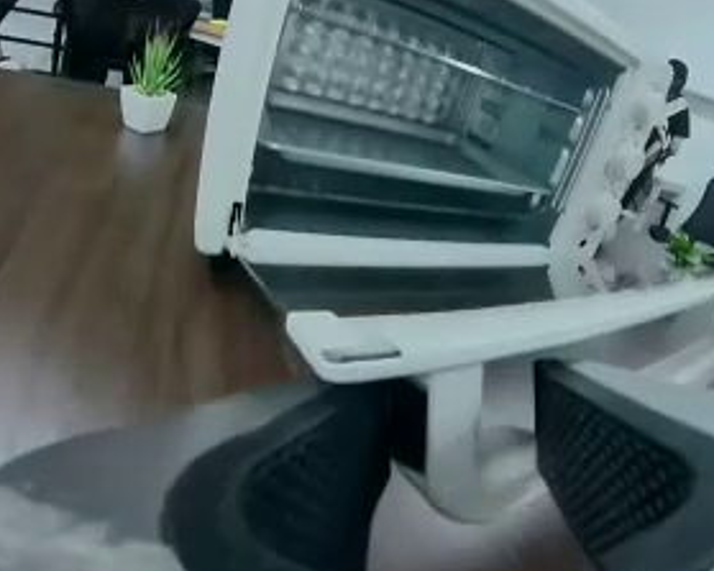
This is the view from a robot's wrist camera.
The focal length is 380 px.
Question: Can you tell how far point (x=216, y=190) is from the camera? A rough figure will do. Don't use digits.
Answer: twenty-four centimetres

Question: camera to point (x=346, y=247) distance pls
A rough figure will do. Don't use digits.
Answer: twenty-nine centimetres

Question: In this photo, does point (x=321, y=195) lie less than 70 centimetres from the point the shot was taken from? Reply YES or NO.
Answer: YES

Question: What distance is point (x=449, y=213) from the camera at? A rough figure will do. Don't use digits.
Answer: thirty-eight centimetres

